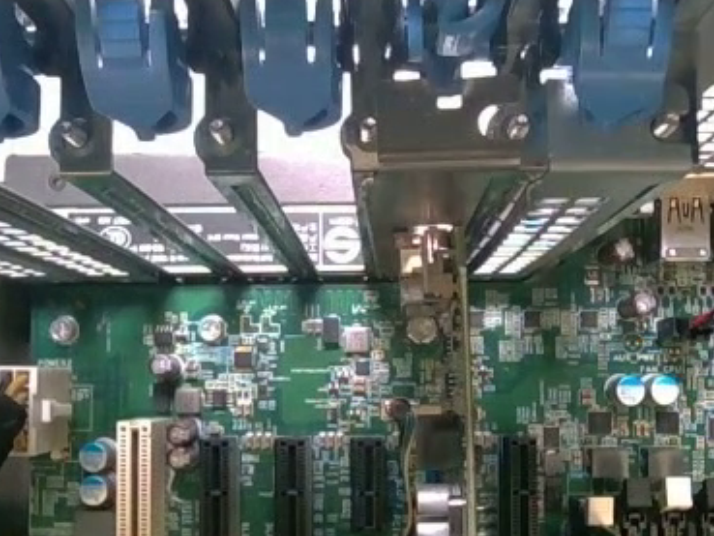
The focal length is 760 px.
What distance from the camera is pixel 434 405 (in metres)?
0.209

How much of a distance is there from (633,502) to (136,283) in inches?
5.76

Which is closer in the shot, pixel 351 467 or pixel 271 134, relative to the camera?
pixel 271 134

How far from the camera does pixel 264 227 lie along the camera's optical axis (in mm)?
148

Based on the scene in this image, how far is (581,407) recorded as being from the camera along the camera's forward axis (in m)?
0.208

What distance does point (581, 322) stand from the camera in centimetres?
21.2

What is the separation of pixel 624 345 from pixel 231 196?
0.134m

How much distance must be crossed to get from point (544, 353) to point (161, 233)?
111 mm

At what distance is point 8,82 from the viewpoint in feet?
0.323

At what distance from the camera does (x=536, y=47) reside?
10.6cm

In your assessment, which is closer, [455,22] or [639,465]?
[455,22]

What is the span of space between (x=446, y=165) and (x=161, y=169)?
0.042m

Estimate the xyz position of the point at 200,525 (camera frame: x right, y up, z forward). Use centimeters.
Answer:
(-4.3, -7.1, 20.3)

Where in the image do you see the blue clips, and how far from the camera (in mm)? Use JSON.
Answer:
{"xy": [298, 41], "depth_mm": 95}

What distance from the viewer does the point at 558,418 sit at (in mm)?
208

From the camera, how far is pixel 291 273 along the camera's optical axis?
0.208 meters

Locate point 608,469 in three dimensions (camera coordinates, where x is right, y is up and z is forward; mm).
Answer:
(69, -55, 202)

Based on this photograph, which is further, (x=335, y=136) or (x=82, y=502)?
(x=82, y=502)
